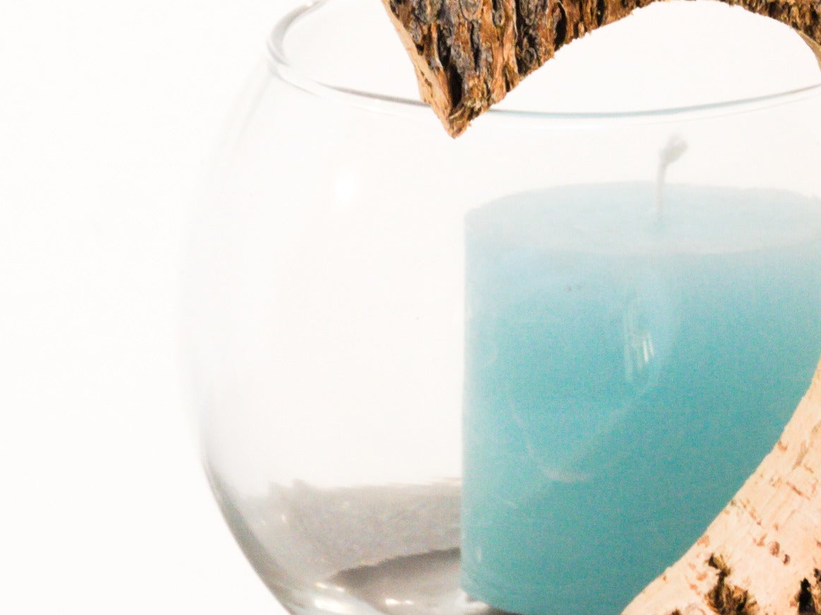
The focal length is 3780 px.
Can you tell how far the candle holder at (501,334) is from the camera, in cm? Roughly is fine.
52cm
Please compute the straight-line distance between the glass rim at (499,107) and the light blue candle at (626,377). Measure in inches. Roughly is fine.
2in
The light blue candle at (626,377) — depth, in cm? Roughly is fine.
52cm
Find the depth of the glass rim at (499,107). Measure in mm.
535mm
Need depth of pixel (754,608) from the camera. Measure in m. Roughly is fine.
0.47m
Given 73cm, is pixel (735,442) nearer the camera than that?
yes
